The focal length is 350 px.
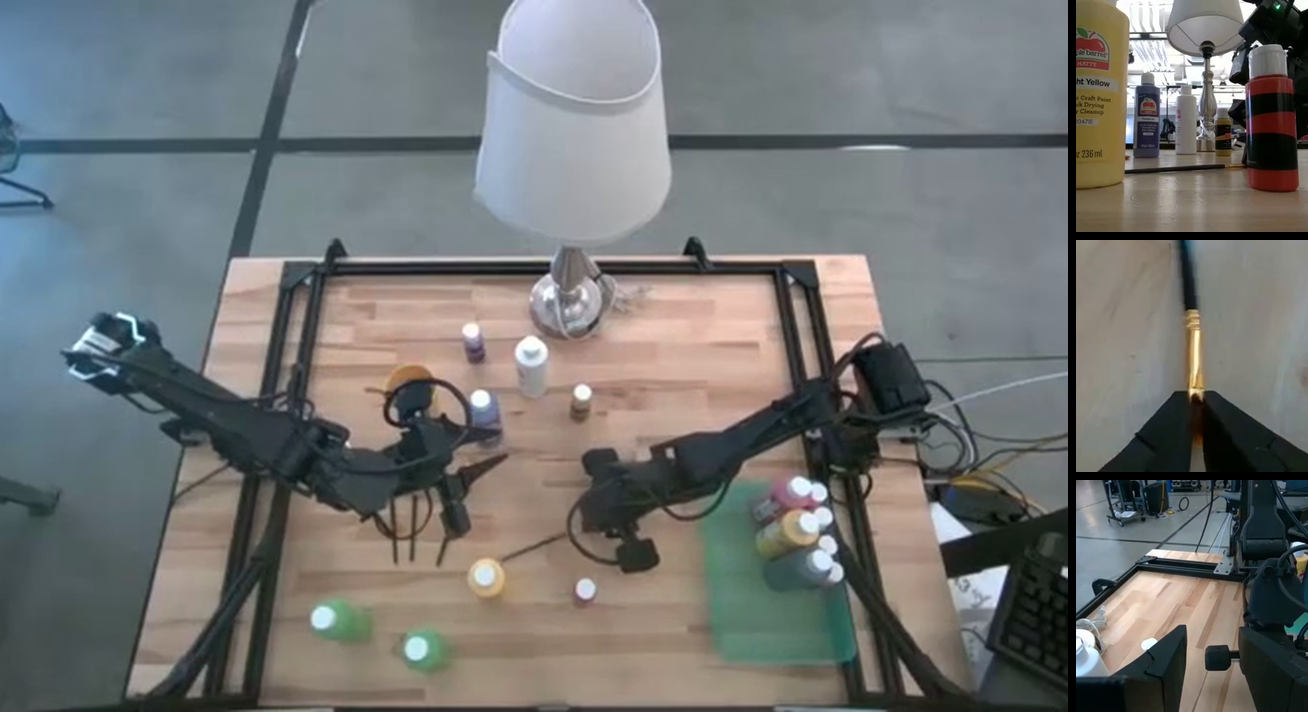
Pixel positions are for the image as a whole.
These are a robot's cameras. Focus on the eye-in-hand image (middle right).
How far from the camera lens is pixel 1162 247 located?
4.43 inches

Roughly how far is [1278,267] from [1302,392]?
39 millimetres

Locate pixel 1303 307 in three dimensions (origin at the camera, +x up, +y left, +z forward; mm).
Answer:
(15, -34, 110)

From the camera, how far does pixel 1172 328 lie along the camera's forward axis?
105mm

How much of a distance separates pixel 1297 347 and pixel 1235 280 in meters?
0.028

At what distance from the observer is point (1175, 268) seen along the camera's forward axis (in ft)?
0.364

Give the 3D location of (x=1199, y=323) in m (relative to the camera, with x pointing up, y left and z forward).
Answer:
(0.010, -0.002, 0.106)

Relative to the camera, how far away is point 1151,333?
0.105m

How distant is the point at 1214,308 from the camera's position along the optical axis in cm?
10.8

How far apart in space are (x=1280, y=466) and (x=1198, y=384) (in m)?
0.042

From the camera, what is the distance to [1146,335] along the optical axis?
0.105 meters

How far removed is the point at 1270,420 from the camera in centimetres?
10.1

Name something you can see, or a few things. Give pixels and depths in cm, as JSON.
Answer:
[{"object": "paintbrush", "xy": [1187, 276], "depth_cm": 11.0}]

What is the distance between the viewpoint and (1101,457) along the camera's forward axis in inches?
3.83

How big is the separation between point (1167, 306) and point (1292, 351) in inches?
1.56
